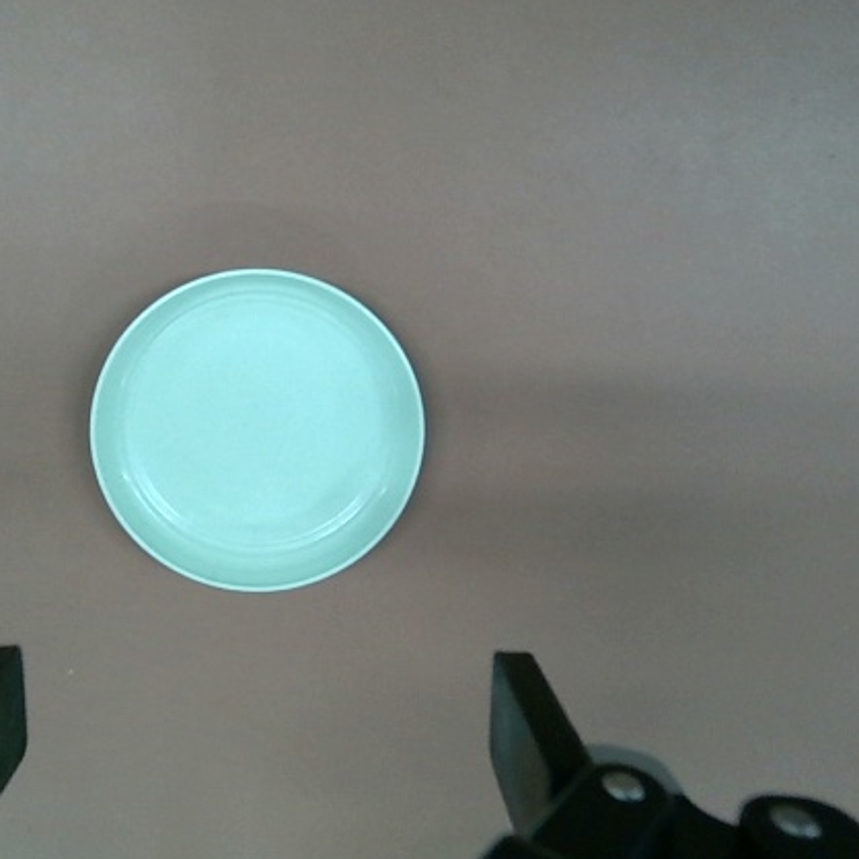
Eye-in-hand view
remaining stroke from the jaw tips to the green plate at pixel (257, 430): 331 mm
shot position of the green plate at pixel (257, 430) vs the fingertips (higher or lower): higher
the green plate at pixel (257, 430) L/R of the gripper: left
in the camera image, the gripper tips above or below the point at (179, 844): above
